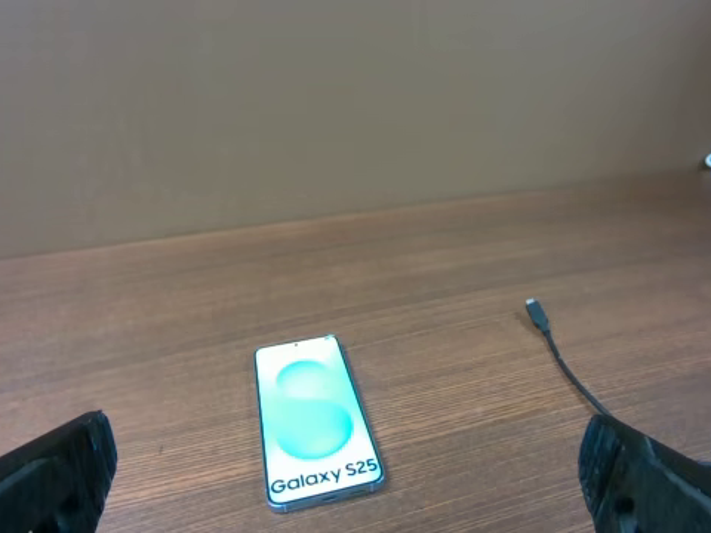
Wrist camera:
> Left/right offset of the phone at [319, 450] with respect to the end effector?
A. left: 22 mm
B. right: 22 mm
A.
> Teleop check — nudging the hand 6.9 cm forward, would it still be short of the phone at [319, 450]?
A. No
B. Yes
B.
